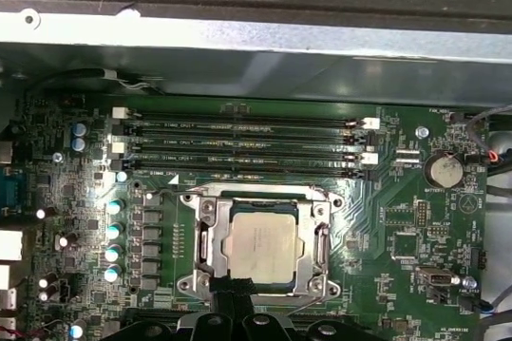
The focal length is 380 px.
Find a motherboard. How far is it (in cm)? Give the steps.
Pixel: (346, 206)
Endpoints: (16, 231), (481, 237)
Size in the image = sqrt((481 - 16)**2 + (237 - 231)**2) = 465 px
Real size ~ 28.2 cm
Distance from the camera = focal length * real size / size in the image = 380 * 28.2 / 465 = 23.0 cm
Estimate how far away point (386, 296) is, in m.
0.24
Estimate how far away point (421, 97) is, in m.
0.20
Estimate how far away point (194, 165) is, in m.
0.23
